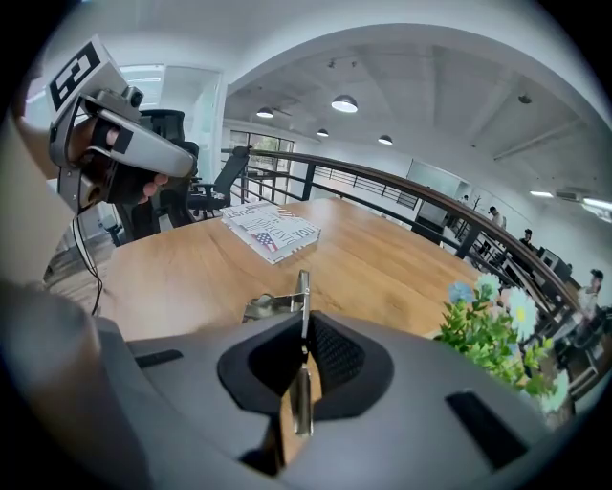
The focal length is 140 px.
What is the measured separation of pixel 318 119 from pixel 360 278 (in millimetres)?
6869

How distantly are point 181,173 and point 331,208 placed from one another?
615 millimetres

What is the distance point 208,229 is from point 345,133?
661.6 cm

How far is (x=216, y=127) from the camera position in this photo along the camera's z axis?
1.805 metres

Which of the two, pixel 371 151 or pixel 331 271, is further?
pixel 371 151

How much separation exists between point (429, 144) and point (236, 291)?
6314 millimetres

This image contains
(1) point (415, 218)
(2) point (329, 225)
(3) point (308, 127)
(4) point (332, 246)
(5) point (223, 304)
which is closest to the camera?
(5) point (223, 304)

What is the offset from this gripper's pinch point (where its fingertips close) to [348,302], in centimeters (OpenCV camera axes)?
(7.8, 5.8, 13.4)

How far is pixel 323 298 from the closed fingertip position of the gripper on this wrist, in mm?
148

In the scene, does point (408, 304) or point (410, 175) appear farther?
point (410, 175)

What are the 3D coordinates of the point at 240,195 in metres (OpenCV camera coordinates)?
(-1.153, -0.761, 2.235)

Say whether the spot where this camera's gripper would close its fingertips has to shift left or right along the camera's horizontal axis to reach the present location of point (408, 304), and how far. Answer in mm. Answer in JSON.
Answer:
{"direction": "right", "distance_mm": 214}

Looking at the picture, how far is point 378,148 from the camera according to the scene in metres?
4.753

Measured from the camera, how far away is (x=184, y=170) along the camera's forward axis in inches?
3.86

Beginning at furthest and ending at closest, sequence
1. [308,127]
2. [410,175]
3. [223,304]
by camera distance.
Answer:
[308,127]
[410,175]
[223,304]

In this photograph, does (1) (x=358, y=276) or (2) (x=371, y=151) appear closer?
(1) (x=358, y=276)

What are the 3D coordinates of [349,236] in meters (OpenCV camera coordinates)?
(0.131, -0.013, 0.452)

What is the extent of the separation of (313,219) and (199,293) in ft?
1.346

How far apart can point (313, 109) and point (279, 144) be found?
6.576 feet

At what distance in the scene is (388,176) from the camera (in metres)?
0.795

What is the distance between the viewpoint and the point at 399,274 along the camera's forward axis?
33.0cm

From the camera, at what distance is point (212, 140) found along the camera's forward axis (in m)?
1.874

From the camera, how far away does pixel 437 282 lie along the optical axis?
1.058 feet

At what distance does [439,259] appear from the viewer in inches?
17.27

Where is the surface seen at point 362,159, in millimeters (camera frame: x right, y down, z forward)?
(2231, -3369, 5283)

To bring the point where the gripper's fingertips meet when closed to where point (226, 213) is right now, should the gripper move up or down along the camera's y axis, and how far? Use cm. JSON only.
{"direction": "up", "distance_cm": 12.8}

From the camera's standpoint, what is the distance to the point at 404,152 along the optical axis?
14.035ft
